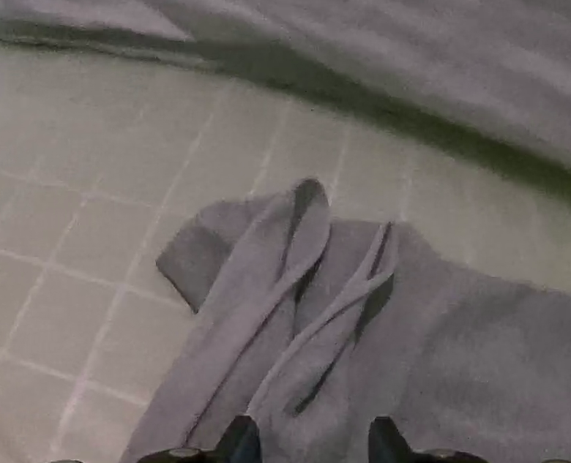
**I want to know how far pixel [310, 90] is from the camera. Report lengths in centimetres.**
Close to 31.7 cm.

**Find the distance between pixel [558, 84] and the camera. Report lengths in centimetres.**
That's 25.7 cm.

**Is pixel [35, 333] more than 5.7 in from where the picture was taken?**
yep

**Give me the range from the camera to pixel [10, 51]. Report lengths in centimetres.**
Close to 32.1 cm.

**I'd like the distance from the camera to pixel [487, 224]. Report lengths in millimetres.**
That's 274 mm.

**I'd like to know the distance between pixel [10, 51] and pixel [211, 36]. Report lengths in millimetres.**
~142 mm

